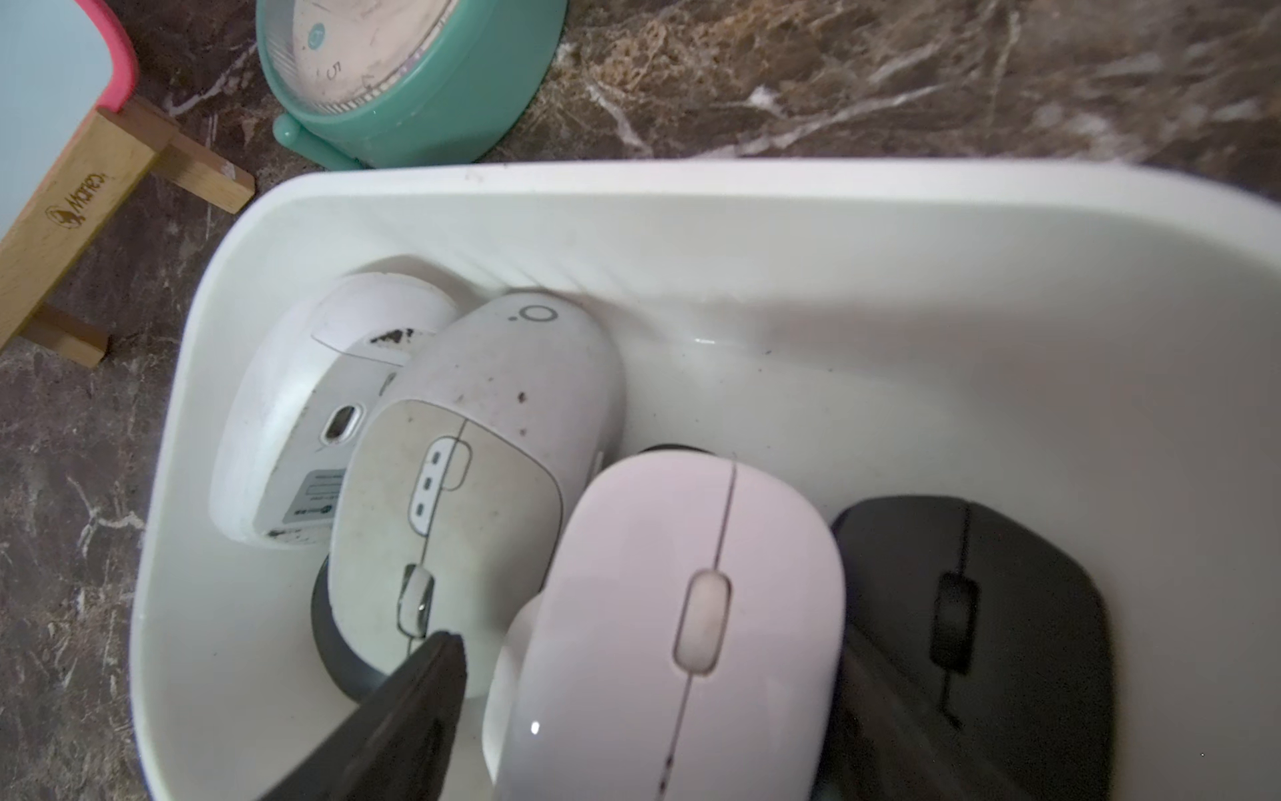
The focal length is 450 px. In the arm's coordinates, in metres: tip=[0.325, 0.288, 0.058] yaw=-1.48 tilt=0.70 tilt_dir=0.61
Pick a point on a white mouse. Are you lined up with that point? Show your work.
White mouse: at (678, 671)
Spot straight below the gripper: (638, 658)
Error right in the image: about 0.013 m
Error up in the image: about 0.004 m
Image right, in the arm's axes = (cos(yaw), sin(yaw)) = (cos(-1.48), sin(-1.48)) = (0.091, -0.996)
Image up, in the arm's axes = (-sin(yaw), cos(yaw)) = (0.996, 0.091)
Move = error right * image right + error up * image up = 0.013 * (0.091, -0.996) + 0.004 * (0.996, 0.091) = (0.005, -0.013) m
New position = tip + move = (0.325, 0.288) + (0.005, -0.013) = (0.330, 0.275) m
Length of the move = sqrt(0.005^2 + (-0.013)^2) = 0.014 m
Lined up (within 0.02 m)? 0.014 < 0.02, so yes
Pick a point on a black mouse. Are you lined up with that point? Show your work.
Black mouse: at (981, 610)
Spot straight below the gripper: (638, 658)
Error right in the image: about 0.066 m
Error up in the image: about 0.011 m
Image right, in the arm's axes = (cos(yaw), sin(yaw)) = (cos(-1.48), sin(-1.48)) = (0.091, -0.996)
Image up, in the arm's axes = (-sin(yaw), cos(yaw)) = (0.996, 0.091)
Move = error right * image right + error up * image up = 0.066 * (0.091, -0.996) + 0.011 * (0.996, 0.091) = (0.017, -0.065) m
New position = tip + move = (0.325, 0.288) + (0.017, -0.065) = (0.342, 0.223) m
Length of the move = sqrt(0.017^2 + (-0.065)^2) = 0.067 m
Lined up (within 0.02 m)? 0.067 >= 0.02, so no
